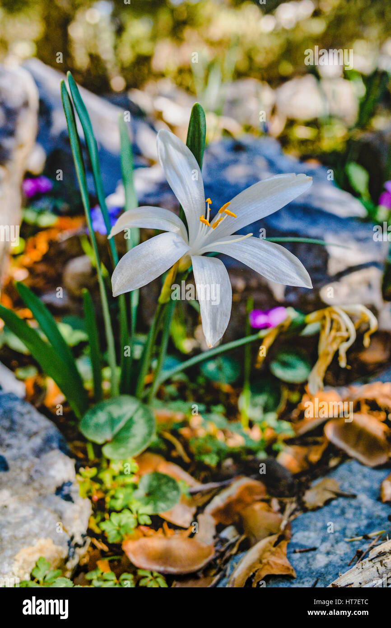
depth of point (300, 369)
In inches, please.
approx. 9.6 in
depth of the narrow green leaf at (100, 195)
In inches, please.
approx. 7.4 in
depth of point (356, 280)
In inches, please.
approx. 10.2 in
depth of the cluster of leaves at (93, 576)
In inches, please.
approx. 6.6 in
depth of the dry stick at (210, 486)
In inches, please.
approx. 8.1 in
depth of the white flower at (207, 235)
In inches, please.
approx. 6.3 in
